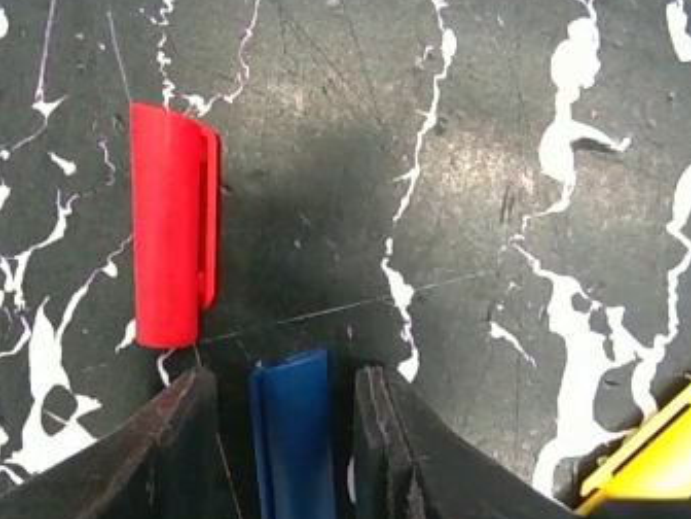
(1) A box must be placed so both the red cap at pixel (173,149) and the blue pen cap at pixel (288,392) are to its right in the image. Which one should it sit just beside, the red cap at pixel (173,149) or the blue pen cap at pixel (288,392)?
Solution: The red cap
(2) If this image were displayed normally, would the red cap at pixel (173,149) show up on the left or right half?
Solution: Left
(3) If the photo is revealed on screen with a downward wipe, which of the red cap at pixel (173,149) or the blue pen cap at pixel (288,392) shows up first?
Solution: The red cap
